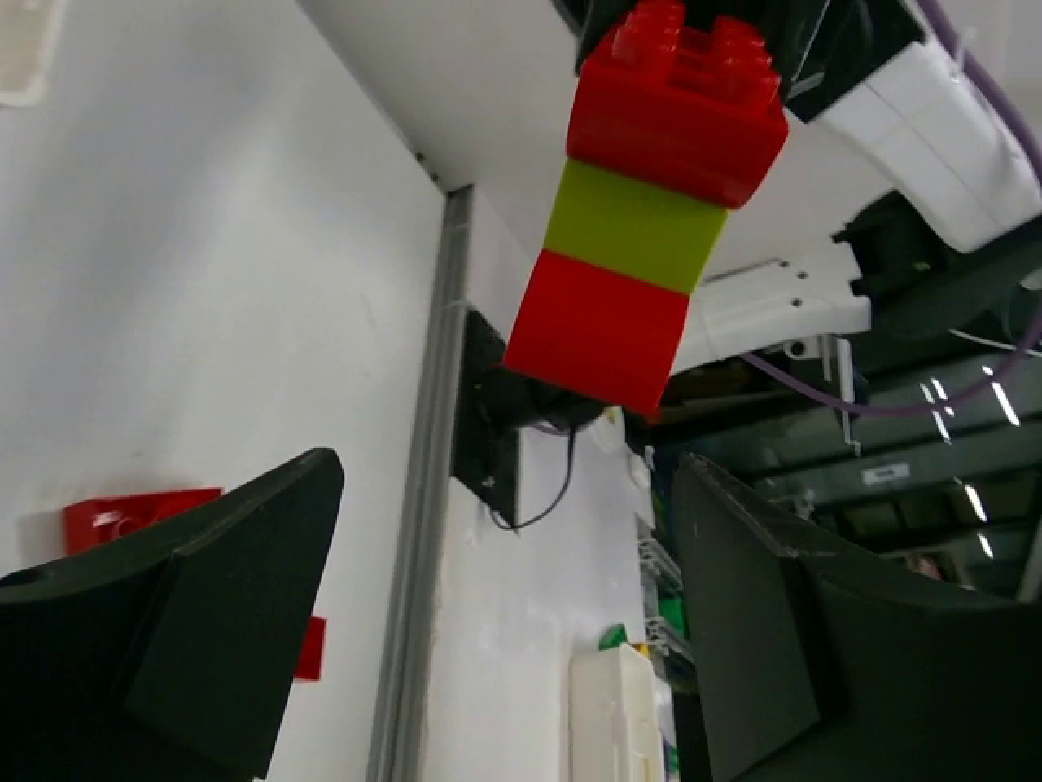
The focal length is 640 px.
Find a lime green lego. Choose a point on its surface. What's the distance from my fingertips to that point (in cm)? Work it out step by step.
Where the fingertips would meet: at (495, 468), depth ≈ 14.9 cm
Lime green lego: at (627, 227), depth ≈ 11.3 cm
Ahead = object depth - fingertip depth = 11.3 - 14.9 = -3.6 cm
Right of the fingertips ≈ 2.5 cm
Down from the fingertips ≈ -4.6 cm
Distance = sqrt(ahead^2 + right^2 + down^2) = sqrt((-3.6)^2 + 2.5^2 + (-4.6)^2) = 6.4 cm
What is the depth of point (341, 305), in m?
0.473
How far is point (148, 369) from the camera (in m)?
0.315
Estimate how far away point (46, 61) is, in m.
0.211
